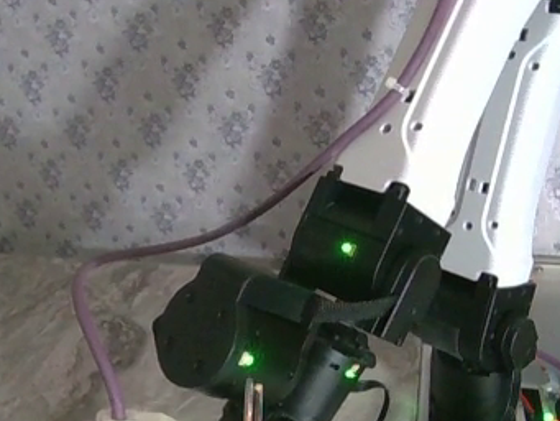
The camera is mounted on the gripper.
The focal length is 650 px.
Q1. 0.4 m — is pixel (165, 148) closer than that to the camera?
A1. No

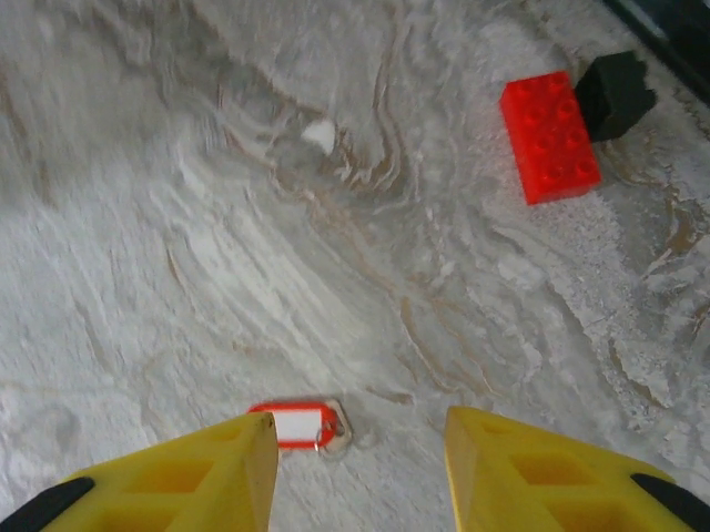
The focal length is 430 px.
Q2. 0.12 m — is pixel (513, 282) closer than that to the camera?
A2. No

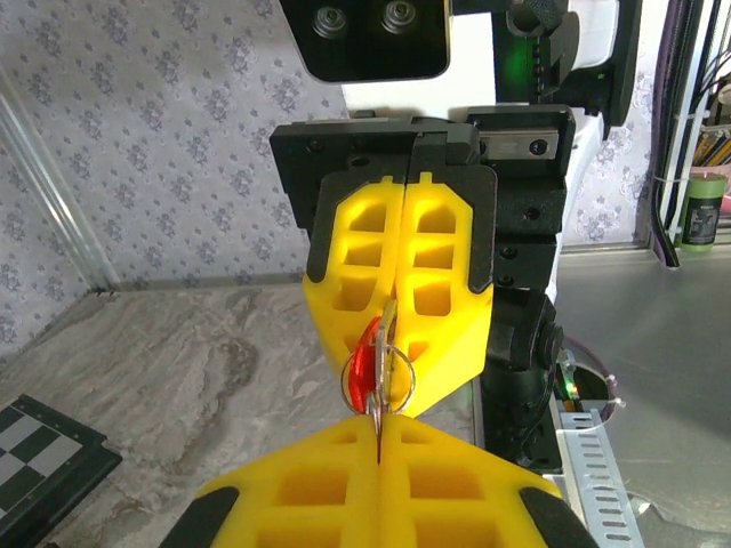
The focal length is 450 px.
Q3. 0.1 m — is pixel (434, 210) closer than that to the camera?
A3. No

